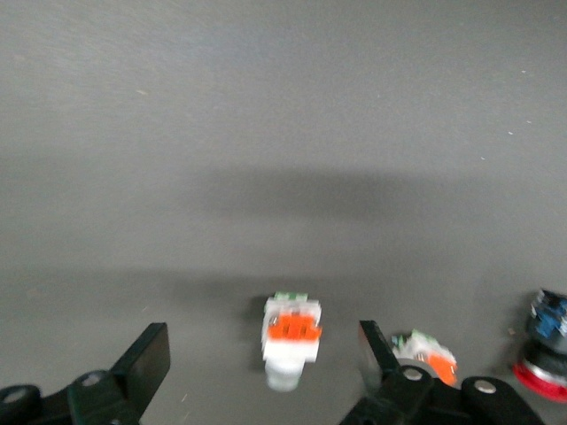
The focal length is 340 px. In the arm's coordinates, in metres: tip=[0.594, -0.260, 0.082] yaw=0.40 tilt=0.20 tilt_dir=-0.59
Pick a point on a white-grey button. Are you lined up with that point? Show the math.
White-grey button: pixel (291, 336)
Where the gripper would land: (258, 273)
Offset right in the picture ≈ 0.019 m
Offset up in the picture ≈ -0.031 m
Picture right, in the arm's axes = (cos(yaw), sin(yaw)) = (cos(0.40), sin(0.40)) = (0.921, 0.389)
Picture up, in the arm's axes = (-sin(yaw), cos(yaw)) = (-0.389, 0.921)
Move = offset right × picture right + offset up × picture up = 0.019 × (0.921, 0.389) + (-0.031) × (-0.389, 0.921) = (0.030, -0.021) m
Goal = tip + move = (0.594, -0.260) + (0.030, -0.021) = (0.624, -0.281) m
Distance to move = √(0.030² + (-0.021)²) = 0.037 m
Lined up (within 0.02 m)? 0.037 ≥ 0.02, so no
